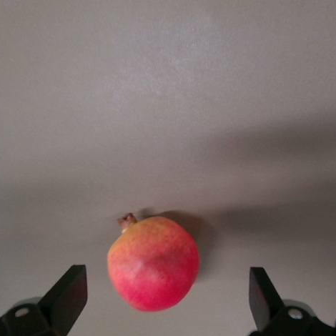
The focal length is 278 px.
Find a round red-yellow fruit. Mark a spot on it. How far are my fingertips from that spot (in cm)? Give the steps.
Where the fingertips would meet: at (170, 273), depth ≈ 16.4 cm
Round red-yellow fruit: at (153, 263), depth ≈ 21.2 cm
Forward = object depth - fingertip depth = 21.2 - 16.4 = 4.8 cm
Right of the fingertips ≈ -1.6 cm
Down from the fingertips ≈ 1.0 cm
Distance = √(forward² + right² + down²) = √(4.8² + (-1.6)² + 1.0²) = 5.2 cm
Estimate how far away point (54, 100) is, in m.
0.265
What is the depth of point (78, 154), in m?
0.274
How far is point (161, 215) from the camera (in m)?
0.272
